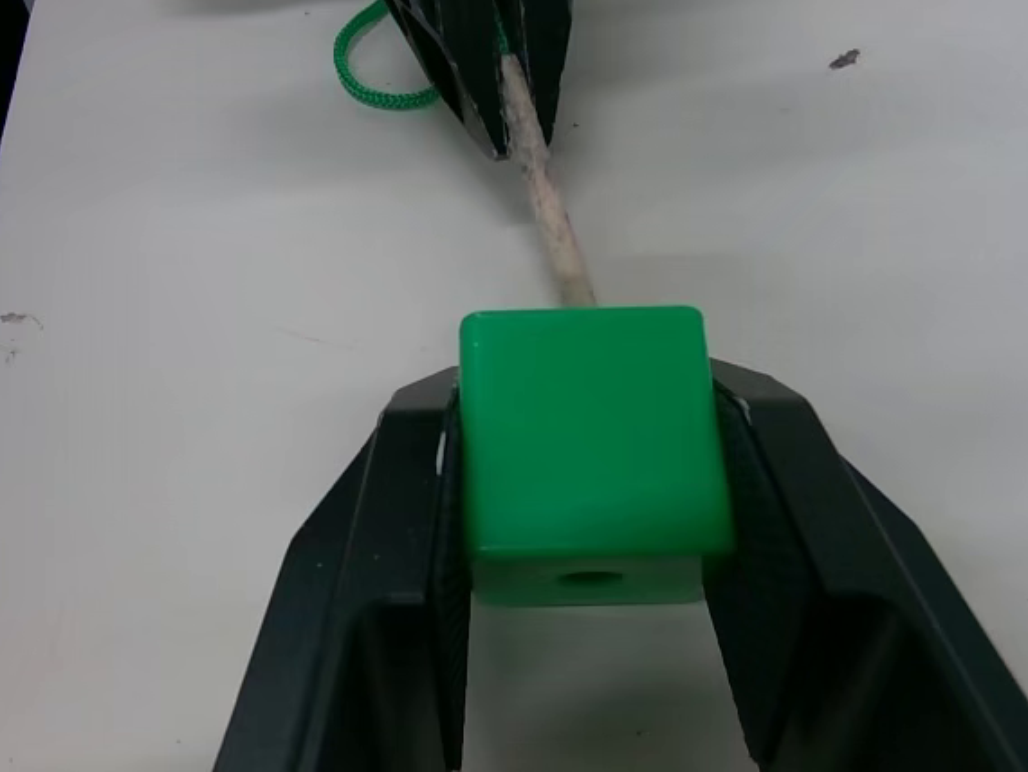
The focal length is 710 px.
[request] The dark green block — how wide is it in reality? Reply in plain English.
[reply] The dark green block is roughly 27 millimeters across.
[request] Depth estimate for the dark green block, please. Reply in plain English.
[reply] Along the camera's viewing axis, the dark green block is 73 millimeters out.
